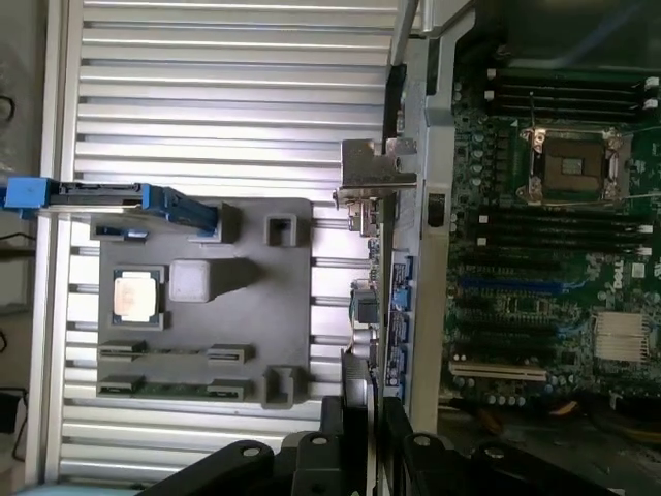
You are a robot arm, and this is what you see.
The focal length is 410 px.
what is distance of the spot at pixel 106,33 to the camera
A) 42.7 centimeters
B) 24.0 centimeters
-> A)
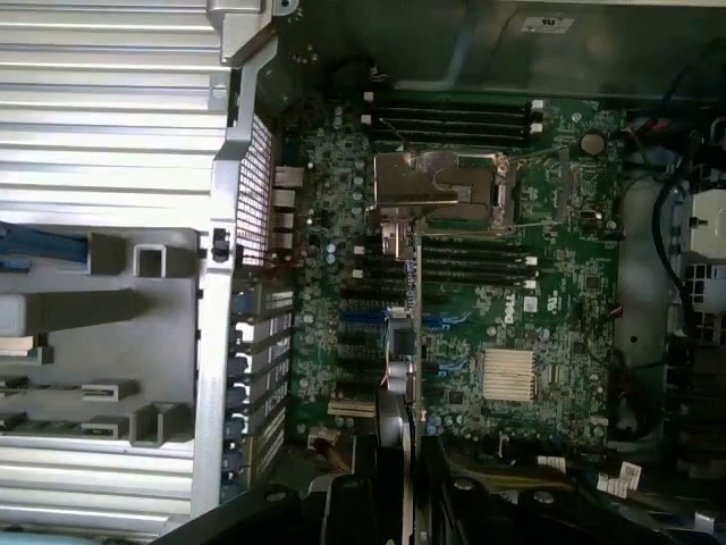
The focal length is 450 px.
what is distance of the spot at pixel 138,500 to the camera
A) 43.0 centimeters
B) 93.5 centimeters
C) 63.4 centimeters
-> A)
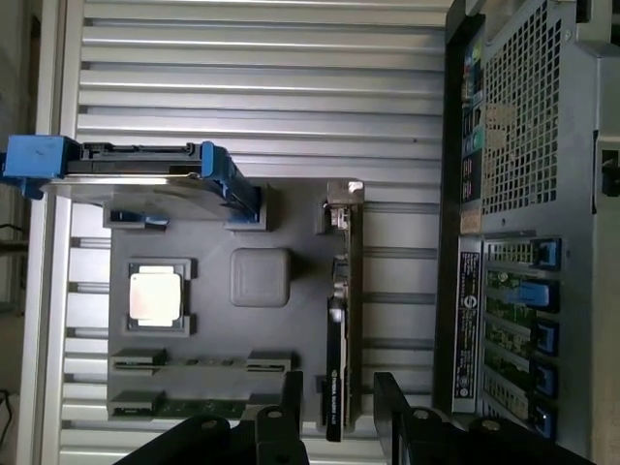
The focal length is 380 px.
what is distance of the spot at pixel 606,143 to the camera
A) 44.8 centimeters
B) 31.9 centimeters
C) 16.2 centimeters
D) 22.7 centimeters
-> C)
